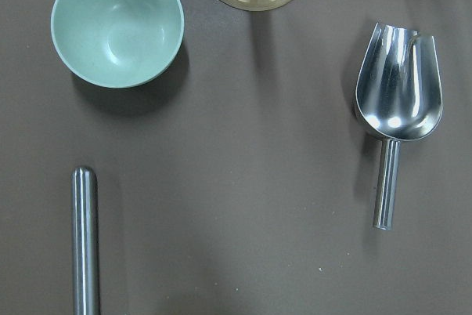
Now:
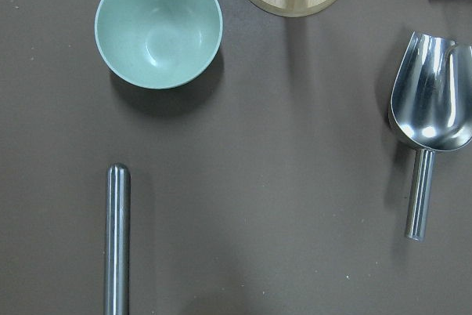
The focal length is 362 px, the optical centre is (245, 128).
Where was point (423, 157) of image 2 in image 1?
[389, 148]
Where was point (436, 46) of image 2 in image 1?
[399, 37]
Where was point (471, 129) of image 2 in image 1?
[435, 118]
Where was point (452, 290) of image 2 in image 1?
[421, 276]
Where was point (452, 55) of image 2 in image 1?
[414, 45]
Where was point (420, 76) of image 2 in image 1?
[385, 67]
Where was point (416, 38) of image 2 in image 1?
[379, 29]
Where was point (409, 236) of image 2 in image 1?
[377, 226]
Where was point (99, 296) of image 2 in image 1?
[69, 302]
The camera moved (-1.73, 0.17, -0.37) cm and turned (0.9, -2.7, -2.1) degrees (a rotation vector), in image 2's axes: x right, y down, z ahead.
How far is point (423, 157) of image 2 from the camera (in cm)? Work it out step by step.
Match in image 1: (389, 148)
Lens distortion: small
With the camera's turn undone = (389, 148) rotated by (-0.9, 2.7, 2.1) degrees = (408, 160)
Parallax in x = 408 - 423 = -15 px
Pixels from centre = 408 - 245 = 163 px
Depth = (focal length * move right - pixels from centre * move ahead) / parallax = (362 * (-1.73) - 163 * (-0.37)) / (-15) = (-626.26 - (-60.31)) / (-15) = -565.95 / (-15) = 37.7 cm
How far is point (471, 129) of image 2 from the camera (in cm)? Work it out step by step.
Match in image 1: (435, 118)
Lens distortion: small
With the camera's turn undone = (435, 118) rotated by (-0.9, 2.7, 2.1) degrees = (457, 131)
Parallax in x = 457 - 471 = -14 px
Pixels from centre = 457 - 245 = 212 px
Depth = (focal length * move right - pixels from centre * move ahead) / parallax = (362 * (-1.73) - 212 * (-0.37)) / (-14) = (-626.26 - (-78.44)) / (-14) = -547.82 / (-14) = 39.1 cm
